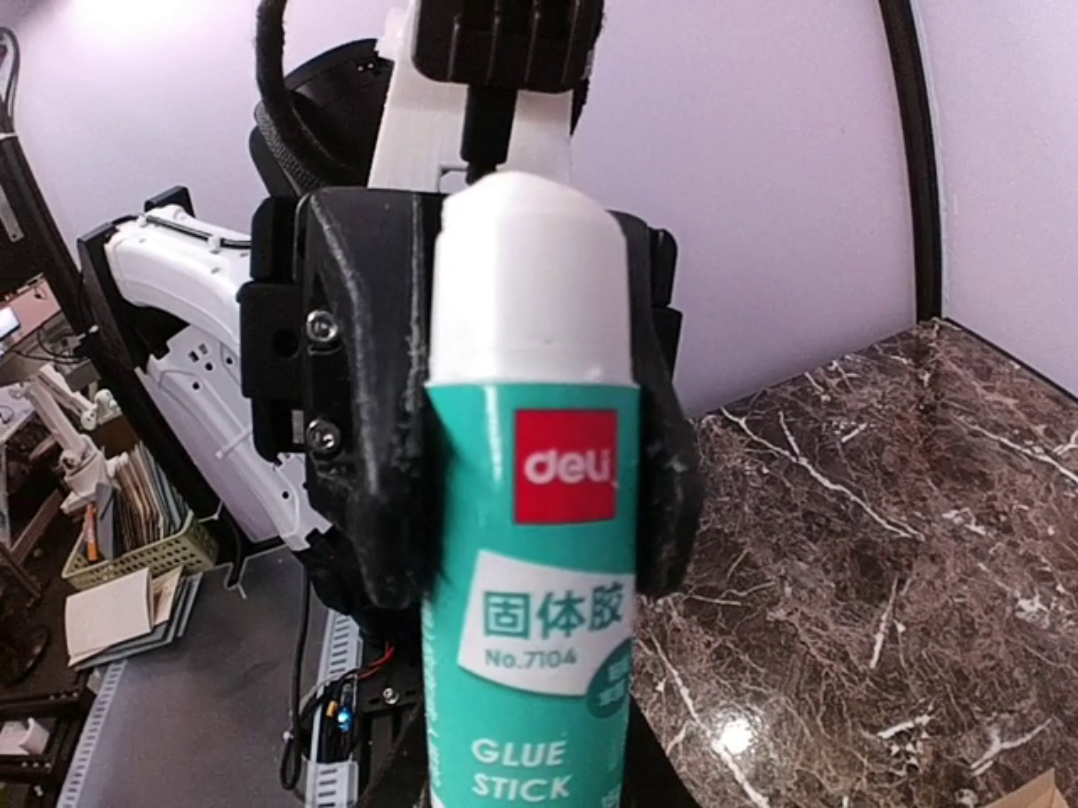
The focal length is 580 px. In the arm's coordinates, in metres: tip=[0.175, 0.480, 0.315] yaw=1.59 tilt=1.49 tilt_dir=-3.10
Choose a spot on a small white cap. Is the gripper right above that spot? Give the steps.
Small white cap: at (533, 260)
Spot straight below the gripper: (525, 698)
Gap right in the image ≈ 0.024 m
Gap up in the image ≈ -0.003 m
Image right, in the arm's axes = (cos(yaw), sin(yaw)) = (cos(1.59), sin(1.59)) = (-0.019, 1.000)
Image up, in the arm's axes = (-sin(yaw), cos(yaw)) = (-1.000, -0.019)
Move = gap right * image right + gap up * image up = 0.024 * (-0.019, 1.000) + (-0.003) * (-1.000, -0.019) = (0.003, 0.024) m
Goal = tip + move = (0.175, 0.480) + (0.003, 0.024) = (0.178, 0.504) m
Distance to move = sqrt(0.003^2 + 0.024^2) = 0.024 m
Lined up (within 0.02 m)? 0.024 >= 0.02, so no
